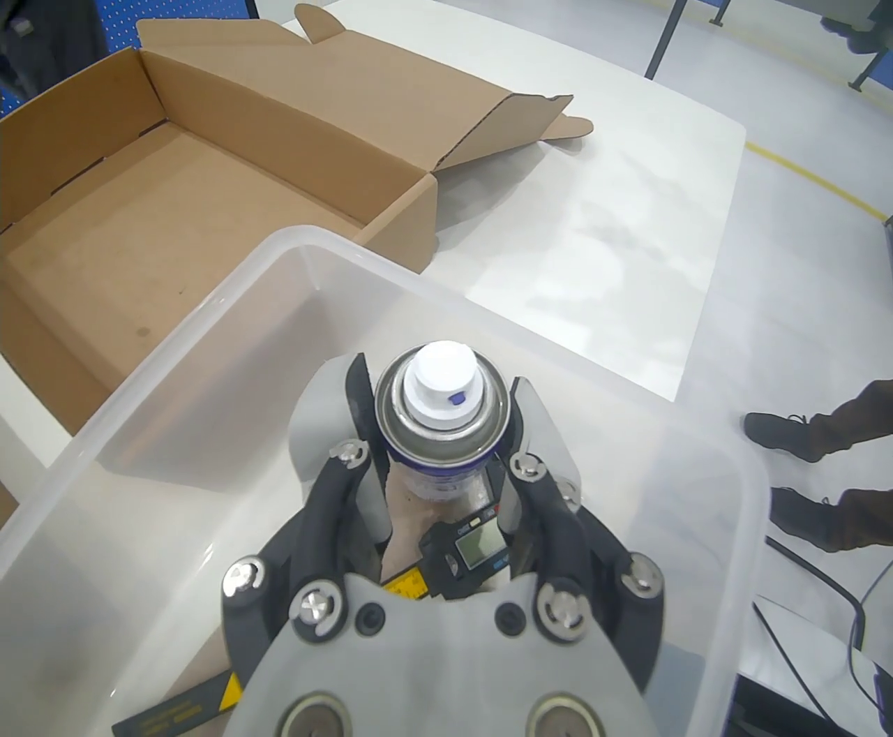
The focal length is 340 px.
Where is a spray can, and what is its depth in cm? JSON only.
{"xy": [441, 400], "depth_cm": 9.3}
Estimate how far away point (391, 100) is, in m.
0.245
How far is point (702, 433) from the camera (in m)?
0.114
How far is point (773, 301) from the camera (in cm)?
124.7
